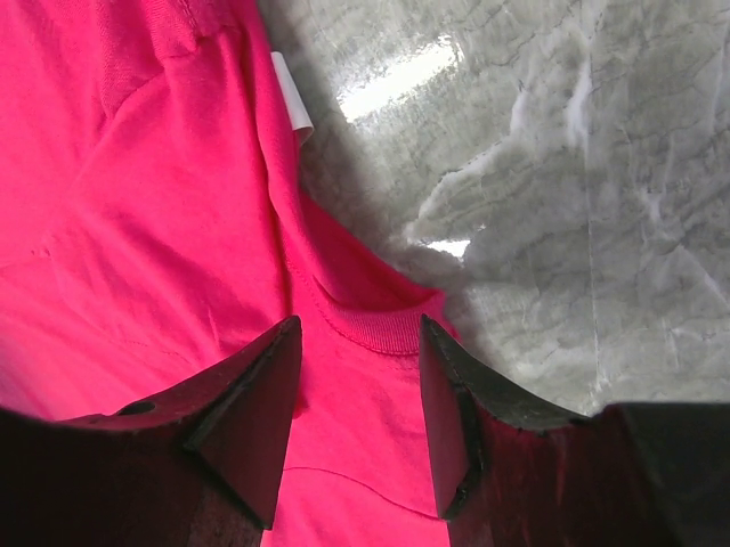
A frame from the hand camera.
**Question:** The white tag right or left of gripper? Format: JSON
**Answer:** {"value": "left"}

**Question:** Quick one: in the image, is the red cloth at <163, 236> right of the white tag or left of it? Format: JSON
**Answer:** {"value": "left"}

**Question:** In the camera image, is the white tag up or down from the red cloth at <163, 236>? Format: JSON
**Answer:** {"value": "up"}

